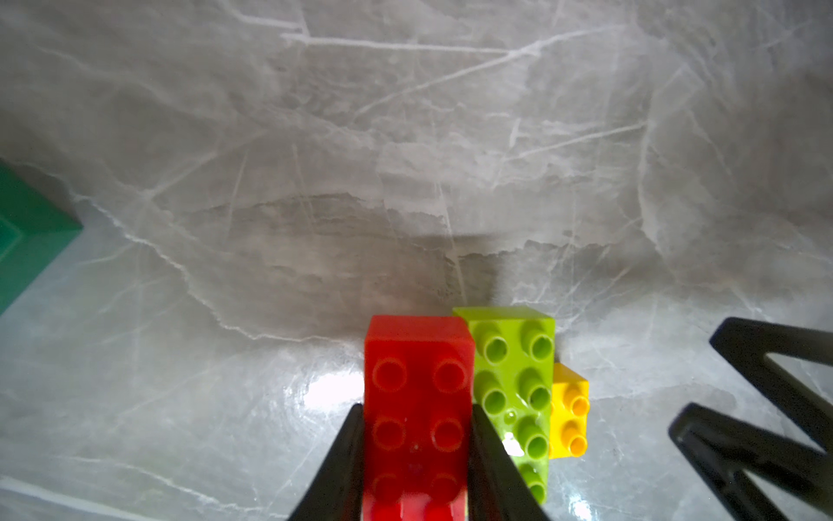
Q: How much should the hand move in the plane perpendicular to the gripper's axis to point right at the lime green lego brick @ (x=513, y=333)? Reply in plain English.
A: About 1.4 inches to the right and 0.7 inches up.
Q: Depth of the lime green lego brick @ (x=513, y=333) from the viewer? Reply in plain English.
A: I'd estimate 4.2 inches.
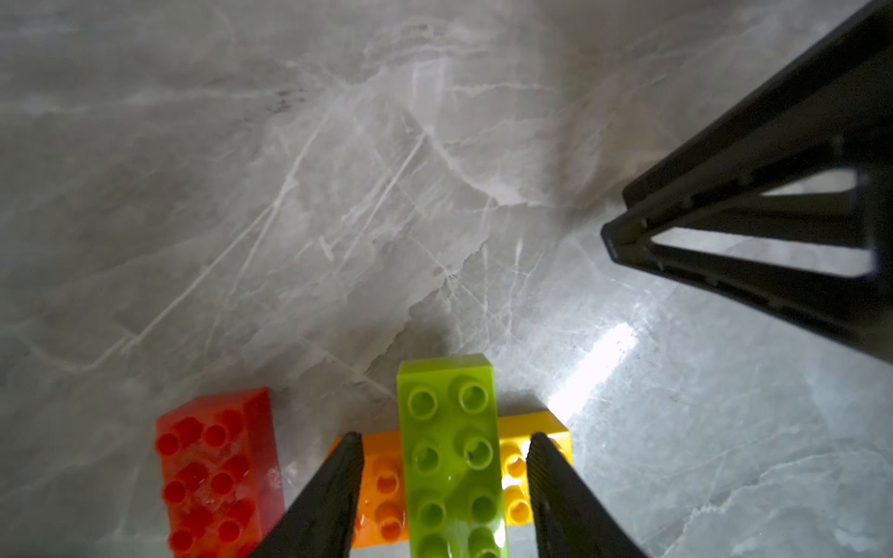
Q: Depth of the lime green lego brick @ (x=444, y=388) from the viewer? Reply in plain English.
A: I'd estimate 4.0 inches.
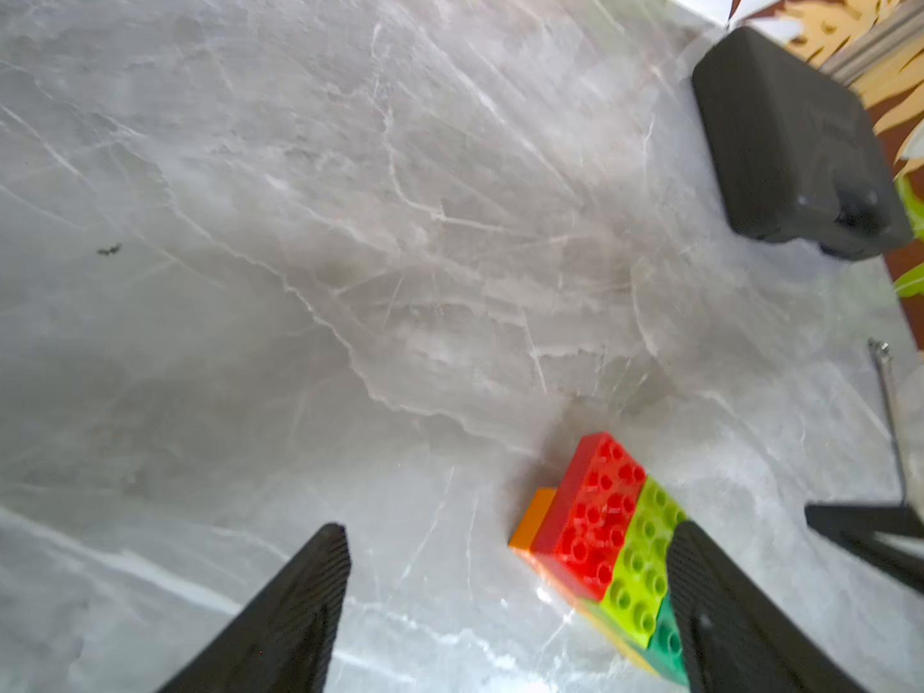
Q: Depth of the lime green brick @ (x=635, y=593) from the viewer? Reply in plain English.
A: I'd estimate 7.8 inches.
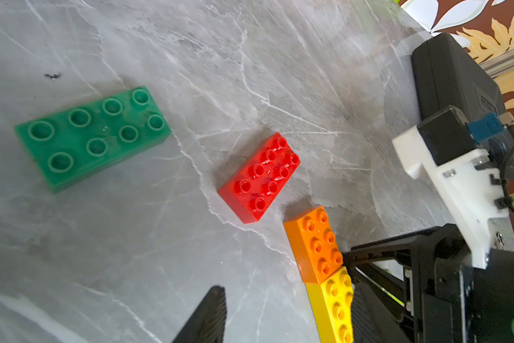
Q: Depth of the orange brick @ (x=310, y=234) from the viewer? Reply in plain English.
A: I'd estimate 8.4 inches.
